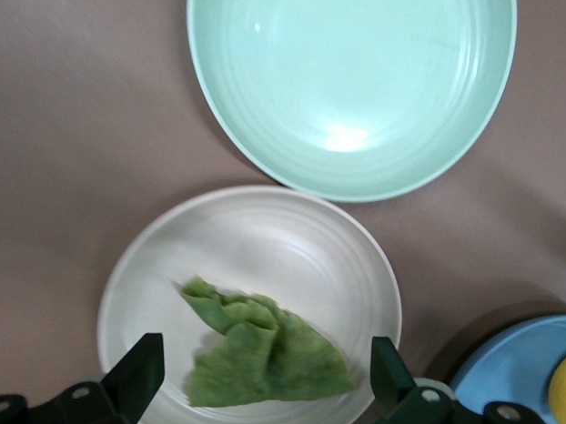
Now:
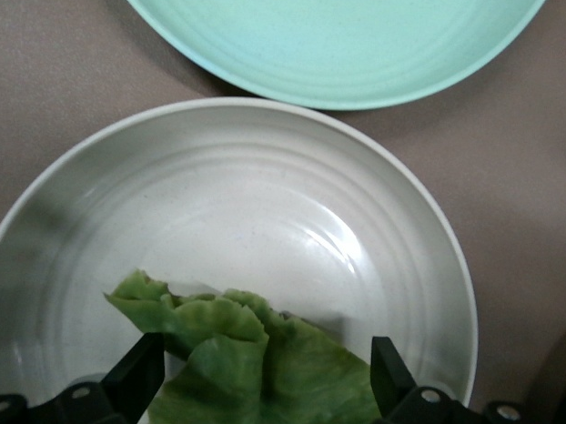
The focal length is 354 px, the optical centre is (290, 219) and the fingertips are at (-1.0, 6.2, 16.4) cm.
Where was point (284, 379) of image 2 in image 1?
[282, 351]
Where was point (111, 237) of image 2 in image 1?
[183, 253]
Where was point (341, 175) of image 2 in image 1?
[333, 231]
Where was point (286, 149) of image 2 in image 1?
[301, 213]
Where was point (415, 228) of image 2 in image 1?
[373, 268]
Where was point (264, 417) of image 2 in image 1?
[267, 371]
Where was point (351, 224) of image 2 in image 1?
[335, 260]
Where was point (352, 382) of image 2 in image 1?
[322, 356]
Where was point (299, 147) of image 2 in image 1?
[309, 214]
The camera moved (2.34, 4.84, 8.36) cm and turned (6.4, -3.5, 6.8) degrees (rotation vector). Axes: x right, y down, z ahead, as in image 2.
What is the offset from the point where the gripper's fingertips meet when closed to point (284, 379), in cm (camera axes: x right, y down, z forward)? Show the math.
Match in image 1: (282, 351)
Lens distortion: small
Corrected for the turn = (282, 351) rotated by (-6.4, 3.5, -6.8) degrees = (323, 397)
Shift in x = 323 - 284 = 39 px
Pixels from centre = 323 - 290 = 33 px
Depth = (focal length * move right - pixels from centre * move ahead) / shift = (354 * 2.34 - 33 * 8.36) / 39 = (828.36 - 275.88) / 39 = 552.48 / 39 = 14.2 cm
Right of the camera = (x - centre x) * depth / focal length = (284 - 290) * 14.2 / 354 = -0.2 cm
Down from the camera = (y - centre y) * depth / focal length = (379 - 219) * 14.2 / 354 = 6.4 cm
From the fingertips = (right, down, depth) - fingertips = (-0.2, 6.4, 14.2) - (-1.0, 6.2, 16.4) = (0.8, 0.2, -2.2) cm
Is that point where the fingertips would close? yes
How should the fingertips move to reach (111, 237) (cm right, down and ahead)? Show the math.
Match in image 1: (183, 253)
Lens distortion: small
Corrected for the turn = (183, 253) rotated by (-6.4, 3.5, -6.8) degrees = (211, 304)
Shift in x = 211 - 111 = 100 px
Pixels from centre = 211 - 290 = -79 px
Depth = (focal length * move right - pixels from centre * move ahead) / shift = (354 * 2.34 - (-79) * 8.36) / 100 = (828.36 - (-660.44)) / 100 = 1488.8 / 100 = 14.9 cm
Right of the camera = (x - centre x) * depth / focal length = (111 - 290) * 14.9 / 354 = -7.5 cm
Down from the camera = (y - centre y) * depth / focal length = (237 - 219) * 14.9 / 354 = 0.8 cm
From the fingertips = (right, down, depth) - fingertips = (-7.5, 0.8, 14.9) - (-1.0, 6.2, 16.4) = (-6.5, -5.4, -1.5) cm
Is that point where the fingertips would close? no
